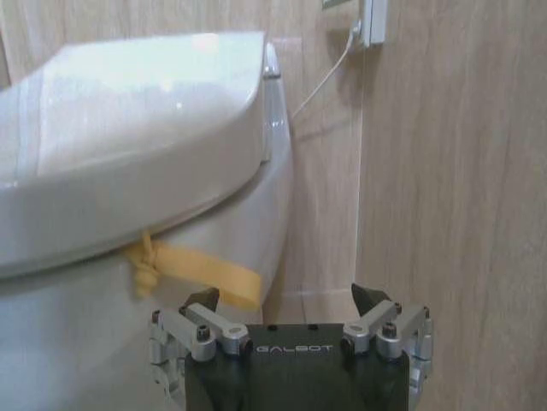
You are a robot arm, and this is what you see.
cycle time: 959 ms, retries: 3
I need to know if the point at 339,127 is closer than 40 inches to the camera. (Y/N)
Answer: Y.
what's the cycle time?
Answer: 959 ms
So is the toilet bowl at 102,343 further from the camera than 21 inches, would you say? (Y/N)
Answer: N.
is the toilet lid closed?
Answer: Yes, it's closed.
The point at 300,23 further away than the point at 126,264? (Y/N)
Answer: Y.
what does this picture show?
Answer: A robot gripper in front of a white toilet that has a yellow strap tied to it, in a room with wood-look walls.
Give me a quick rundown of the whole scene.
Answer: A white toilet with its lid closed fills the left side, with a yellow strap knotted at the lid's edge. Light wood-look panels cover the walls behind and to the right, and a thin white cable runs up to a fitting near the top. A black and silver gripper pokes in from the bottom.
